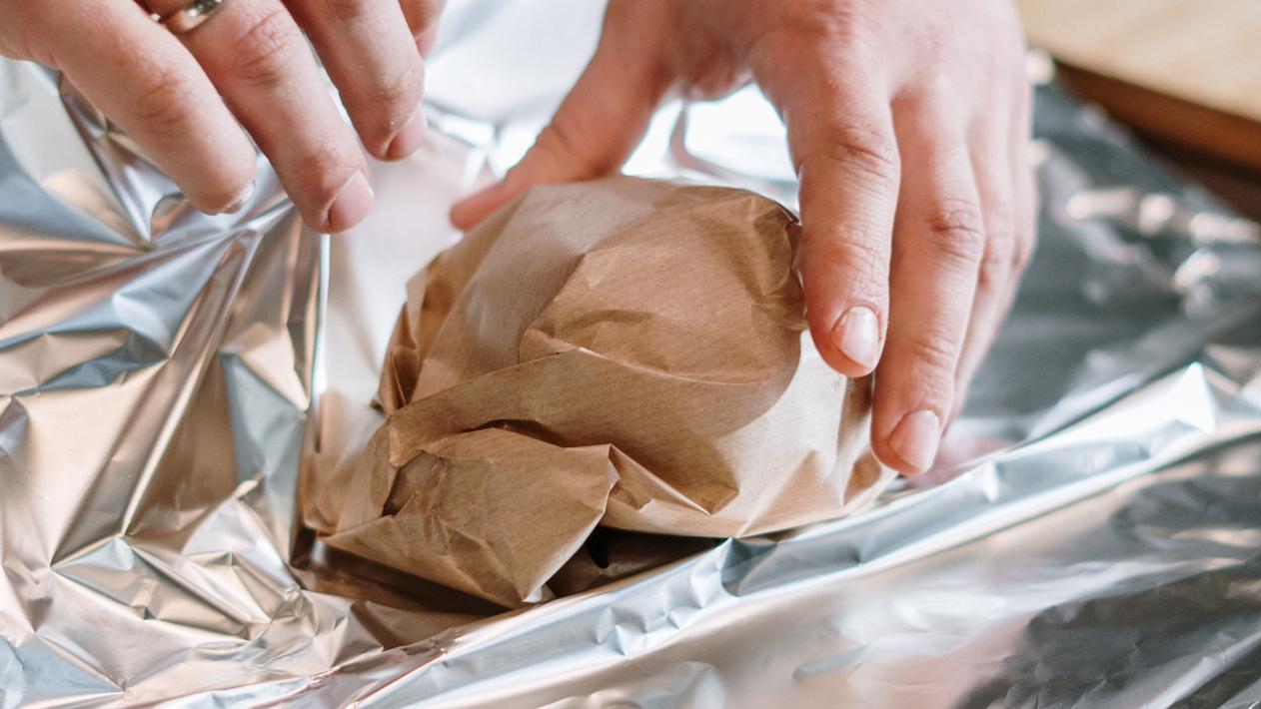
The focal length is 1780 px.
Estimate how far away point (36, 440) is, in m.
0.444
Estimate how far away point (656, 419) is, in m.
0.417
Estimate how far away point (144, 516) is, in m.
0.452
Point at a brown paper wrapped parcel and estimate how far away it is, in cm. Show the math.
Location: (597, 393)
Opposite edges: (308, 487), (800, 326)
Span in the image = sqrt((800 - 308)^2 + (487 - 326)^2) = 518 px
Actual span ≈ 12.5 cm
Distance from the camera = focal length * actual span / span in the image = 1780 * 12.5 / 518 = 43.0 cm
